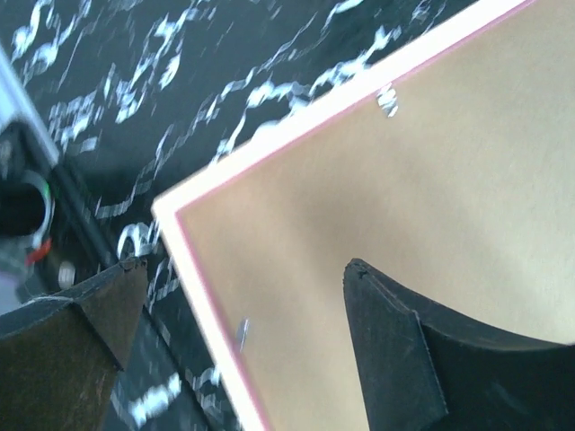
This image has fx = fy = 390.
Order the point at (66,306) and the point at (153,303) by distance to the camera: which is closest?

point at (66,306)

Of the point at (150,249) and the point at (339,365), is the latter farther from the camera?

No

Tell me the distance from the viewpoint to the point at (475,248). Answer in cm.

25.2

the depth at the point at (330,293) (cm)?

27.2

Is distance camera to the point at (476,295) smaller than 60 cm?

Yes

